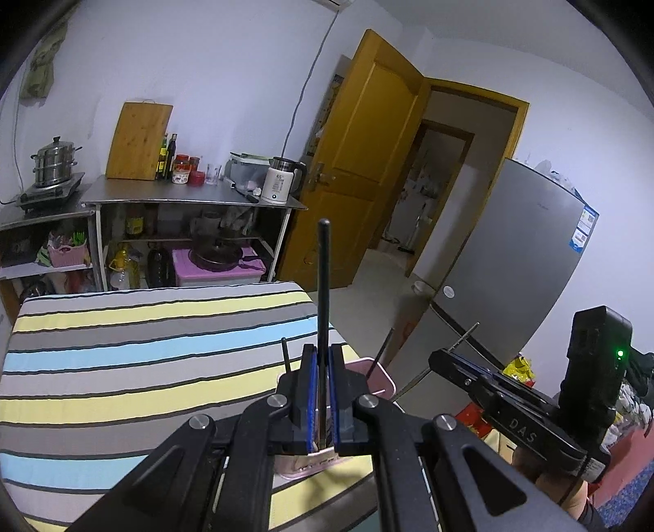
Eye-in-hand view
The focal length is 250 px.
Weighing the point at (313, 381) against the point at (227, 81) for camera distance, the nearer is the point at (313, 381).
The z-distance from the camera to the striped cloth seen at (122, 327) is 37.3 centimetres.
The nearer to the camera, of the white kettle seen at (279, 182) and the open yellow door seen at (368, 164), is the white kettle.
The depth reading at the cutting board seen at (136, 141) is 92.7 centimetres.
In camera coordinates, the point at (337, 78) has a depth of 143.4 centimetres.
